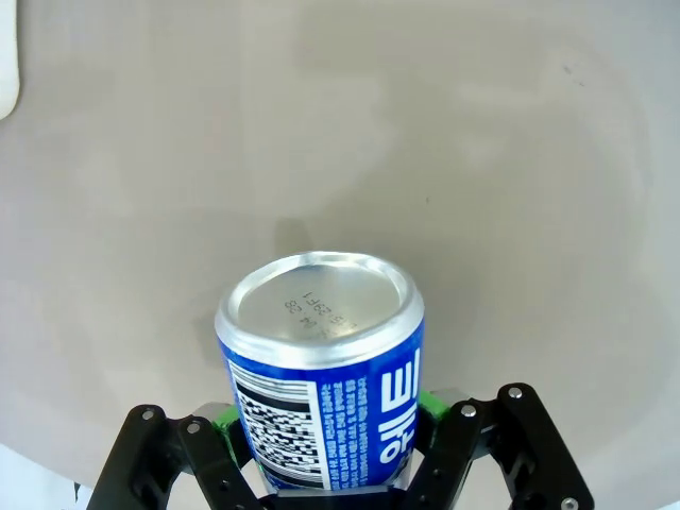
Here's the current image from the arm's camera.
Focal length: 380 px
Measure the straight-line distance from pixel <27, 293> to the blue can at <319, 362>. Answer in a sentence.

The 3D distance between pixel <27, 293> and the blue can at <319, 362> comes to 8.4 inches.

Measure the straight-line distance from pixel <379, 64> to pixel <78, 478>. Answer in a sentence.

The 3D distance between pixel <379, 64> and pixel <78, 478> comes to 17.3 inches.

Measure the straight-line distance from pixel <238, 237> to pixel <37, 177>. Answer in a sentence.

The 3D distance between pixel <238, 237> and pixel <37, 177> comes to 4.6 inches.

